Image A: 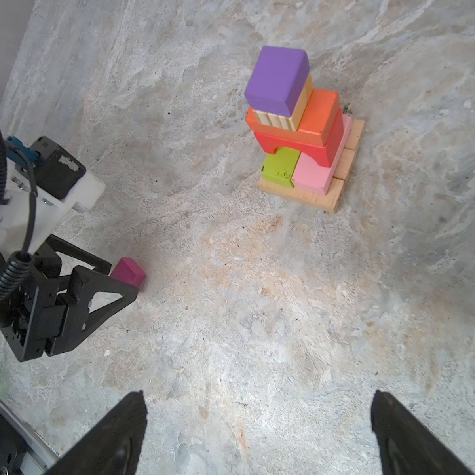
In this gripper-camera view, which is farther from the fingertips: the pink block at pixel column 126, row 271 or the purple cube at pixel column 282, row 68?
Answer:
The pink block.
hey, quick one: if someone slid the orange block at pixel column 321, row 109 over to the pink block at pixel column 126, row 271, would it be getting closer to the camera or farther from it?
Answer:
Farther.
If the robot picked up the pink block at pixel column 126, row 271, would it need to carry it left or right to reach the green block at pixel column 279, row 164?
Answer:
Right.
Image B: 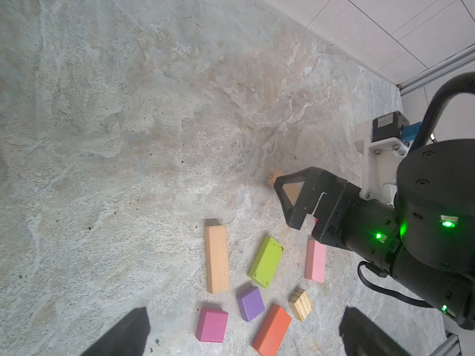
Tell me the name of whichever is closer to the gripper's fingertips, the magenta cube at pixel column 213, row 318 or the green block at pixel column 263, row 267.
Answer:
The magenta cube.
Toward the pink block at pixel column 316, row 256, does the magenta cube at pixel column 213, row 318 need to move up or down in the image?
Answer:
Up.
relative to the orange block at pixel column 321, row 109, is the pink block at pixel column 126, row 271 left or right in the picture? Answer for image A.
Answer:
Left.
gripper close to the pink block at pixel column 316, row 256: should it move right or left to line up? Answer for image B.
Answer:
Right.
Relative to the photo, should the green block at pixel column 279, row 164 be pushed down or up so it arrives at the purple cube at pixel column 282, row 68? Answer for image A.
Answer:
Up.
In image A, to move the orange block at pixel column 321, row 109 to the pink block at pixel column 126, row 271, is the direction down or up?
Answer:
Down.
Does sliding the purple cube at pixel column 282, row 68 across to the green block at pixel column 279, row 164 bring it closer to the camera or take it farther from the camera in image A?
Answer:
Farther.
